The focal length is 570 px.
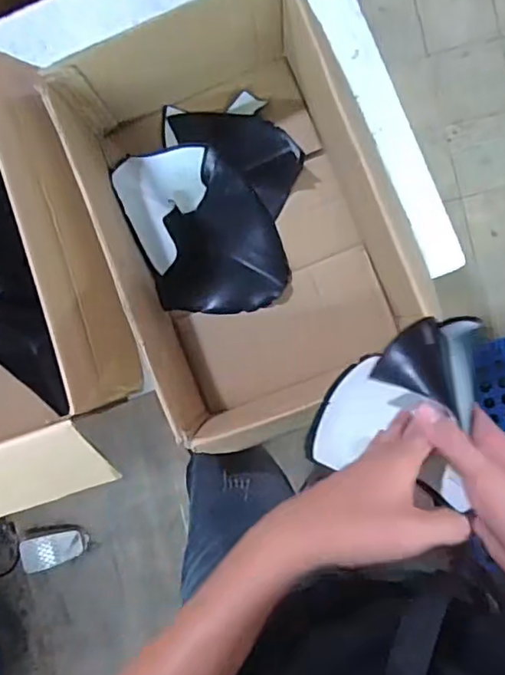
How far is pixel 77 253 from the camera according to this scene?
0.699 meters

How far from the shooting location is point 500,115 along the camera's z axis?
154.0 cm

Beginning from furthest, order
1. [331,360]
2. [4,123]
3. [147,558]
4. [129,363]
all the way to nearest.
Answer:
[147,558] → [331,360] → [129,363] → [4,123]

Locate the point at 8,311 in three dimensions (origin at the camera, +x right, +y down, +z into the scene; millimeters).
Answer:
(-320, -35, 747)

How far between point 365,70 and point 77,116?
409 millimetres

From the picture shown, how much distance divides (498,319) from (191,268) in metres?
1.108

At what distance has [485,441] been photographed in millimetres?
452

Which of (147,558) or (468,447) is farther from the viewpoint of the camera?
(147,558)

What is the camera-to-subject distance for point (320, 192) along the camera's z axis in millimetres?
816

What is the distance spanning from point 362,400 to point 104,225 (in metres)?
0.358

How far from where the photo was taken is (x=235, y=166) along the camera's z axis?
81.5 cm

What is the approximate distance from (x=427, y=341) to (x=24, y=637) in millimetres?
1663

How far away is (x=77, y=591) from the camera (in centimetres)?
141.6

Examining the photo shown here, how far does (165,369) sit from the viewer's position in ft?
2.251

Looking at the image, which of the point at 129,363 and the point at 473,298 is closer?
the point at 129,363

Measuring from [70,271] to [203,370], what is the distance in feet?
0.813

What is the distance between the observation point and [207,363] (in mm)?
831

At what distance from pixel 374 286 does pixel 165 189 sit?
0.321 meters

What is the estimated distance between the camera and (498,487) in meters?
0.415

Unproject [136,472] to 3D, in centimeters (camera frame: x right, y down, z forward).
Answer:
(-28.7, 33.3, 141.9)

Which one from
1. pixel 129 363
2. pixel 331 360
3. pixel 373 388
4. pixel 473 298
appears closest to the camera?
pixel 373 388

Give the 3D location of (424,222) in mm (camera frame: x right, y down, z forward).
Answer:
(248, -166, 828)

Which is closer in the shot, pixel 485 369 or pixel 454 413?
pixel 454 413
